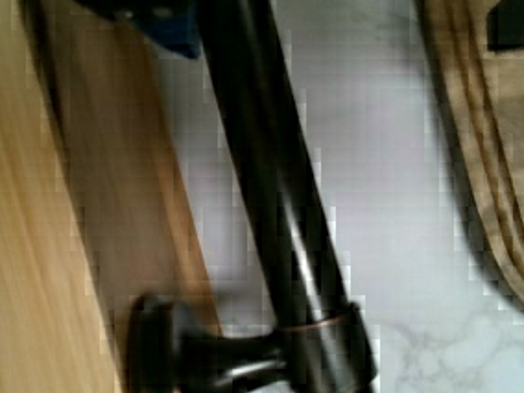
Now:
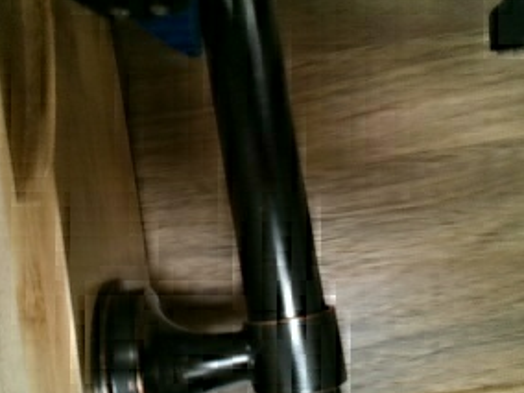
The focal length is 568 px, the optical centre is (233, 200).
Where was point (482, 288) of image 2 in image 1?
out of view
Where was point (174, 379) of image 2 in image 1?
moved
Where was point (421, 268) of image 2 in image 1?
out of view
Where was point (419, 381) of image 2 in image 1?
out of view
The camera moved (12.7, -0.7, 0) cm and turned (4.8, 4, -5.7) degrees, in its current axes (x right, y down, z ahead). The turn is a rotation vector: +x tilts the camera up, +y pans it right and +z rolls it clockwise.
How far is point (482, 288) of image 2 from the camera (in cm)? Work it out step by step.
Match in image 1: out of view, so can't triangulate
Depth ≈ 21.7 cm
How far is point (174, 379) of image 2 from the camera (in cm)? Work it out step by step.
Match in image 1: it moved, so can't triangulate
Depth ≈ 15.1 cm
